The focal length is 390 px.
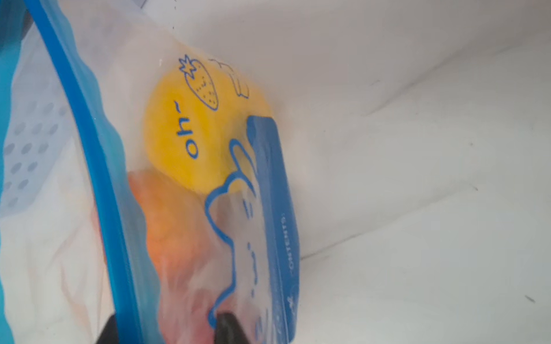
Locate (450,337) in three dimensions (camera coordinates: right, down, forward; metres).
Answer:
(0.076, 0.070, 0.221)

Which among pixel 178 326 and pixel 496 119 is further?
pixel 496 119

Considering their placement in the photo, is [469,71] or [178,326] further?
[469,71]

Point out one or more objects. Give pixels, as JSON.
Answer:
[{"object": "zip-top bag", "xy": [203, 159]}]

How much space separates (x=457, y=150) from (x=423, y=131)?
16 millimetres

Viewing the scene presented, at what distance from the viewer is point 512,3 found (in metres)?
0.21

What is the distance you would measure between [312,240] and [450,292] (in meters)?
0.06

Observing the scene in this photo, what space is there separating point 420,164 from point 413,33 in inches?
2.41

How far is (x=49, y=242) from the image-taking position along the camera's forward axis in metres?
0.26

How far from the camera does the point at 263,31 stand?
22.6cm

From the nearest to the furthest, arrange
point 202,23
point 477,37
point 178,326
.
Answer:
1. point 178,326
2. point 477,37
3. point 202,23

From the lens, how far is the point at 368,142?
0.725ft

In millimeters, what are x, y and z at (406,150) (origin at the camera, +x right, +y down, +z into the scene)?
(62, -12, 219)

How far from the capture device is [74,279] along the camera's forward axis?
10.14 inches

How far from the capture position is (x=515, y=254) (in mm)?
214

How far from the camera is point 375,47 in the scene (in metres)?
0.22

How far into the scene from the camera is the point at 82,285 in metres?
0.26

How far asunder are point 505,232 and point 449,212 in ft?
0.07
